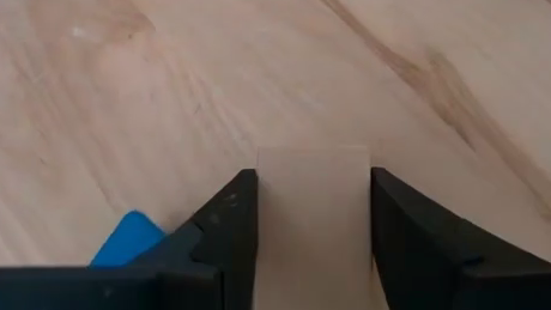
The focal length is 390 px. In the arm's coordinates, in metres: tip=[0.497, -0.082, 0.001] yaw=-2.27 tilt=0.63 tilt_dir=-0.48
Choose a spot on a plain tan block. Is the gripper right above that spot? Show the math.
Plain tan block: pixel (314, 206)
Where the gripper would land: (309, 194)
Gap right in the picture ≈ 0.001 m
Gap up in the picture ≈ -0.003 m
Picture right, in the arm's axes = (cos(yaw), sin(yaw)) = (cos(-2.27), sin(-2.27)) = (-0.644, -0.765)
Picture up, in the arm's axes = (-sin(yaw), cos(yaw)) = (0.765, -0.644)
Move = gap right × picture right + gap up × picture up = 0.001 × (-0.644, -0.765) + (-0.003) × (0.765, -0.644) = (-0.003, 0.001) m
Goal = tip + move = (0.497, -0.082) + (-0.003, 0.001) = (0.494, -0.081) m
Distance to move = √((-0.003)² + 0.001²) = 0.003 m
Lined up (within 0.02 m)? 0.003 < 0.02, so yes
